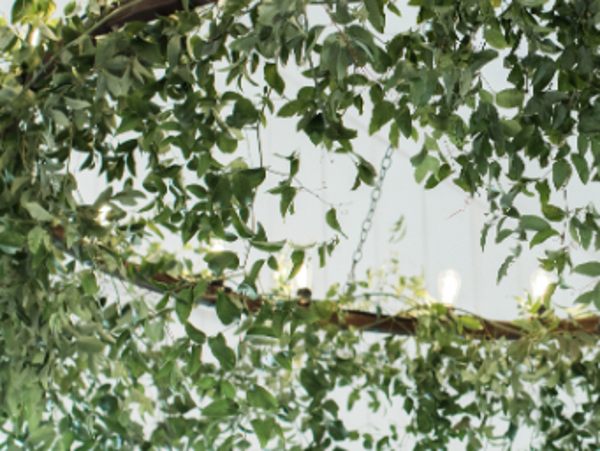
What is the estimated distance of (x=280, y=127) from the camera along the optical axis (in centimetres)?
451

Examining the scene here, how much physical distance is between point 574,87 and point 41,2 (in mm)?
706

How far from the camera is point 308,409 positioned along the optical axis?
253 centimetres

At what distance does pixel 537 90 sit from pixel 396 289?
3.56 feet

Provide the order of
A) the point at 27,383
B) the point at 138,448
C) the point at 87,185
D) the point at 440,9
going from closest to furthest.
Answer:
the point at 440,9 → the point at 27,383 → the point at 138,448 → the point at 87,185

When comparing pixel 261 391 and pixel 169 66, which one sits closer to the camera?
pixel 169 66

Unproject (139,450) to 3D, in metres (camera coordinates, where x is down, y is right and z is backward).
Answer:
(0.36, -0.26, -2.39)

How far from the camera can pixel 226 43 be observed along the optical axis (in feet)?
5.88

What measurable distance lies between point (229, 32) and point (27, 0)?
1.06 ft

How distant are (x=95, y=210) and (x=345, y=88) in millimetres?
366

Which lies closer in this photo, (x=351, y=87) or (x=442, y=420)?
(x=351, y=87)

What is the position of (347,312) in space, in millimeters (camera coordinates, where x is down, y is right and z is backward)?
(152, 83, -2566)

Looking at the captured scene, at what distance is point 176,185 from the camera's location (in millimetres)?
1884

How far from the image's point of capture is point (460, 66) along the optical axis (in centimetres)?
164

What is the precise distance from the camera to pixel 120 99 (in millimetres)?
1745

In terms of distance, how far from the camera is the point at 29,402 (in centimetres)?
193

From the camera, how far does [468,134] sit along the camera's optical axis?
1.68 meters

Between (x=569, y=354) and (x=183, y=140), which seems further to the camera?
(x=569, y=354)

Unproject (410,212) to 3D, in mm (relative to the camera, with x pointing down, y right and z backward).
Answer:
(-42, 350, -4629)

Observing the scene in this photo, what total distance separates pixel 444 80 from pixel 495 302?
10.2 feet

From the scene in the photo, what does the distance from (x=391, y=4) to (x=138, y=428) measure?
94 centimetres

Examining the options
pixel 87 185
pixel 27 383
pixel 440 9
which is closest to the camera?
pixel 440 9

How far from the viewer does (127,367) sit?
2184mm
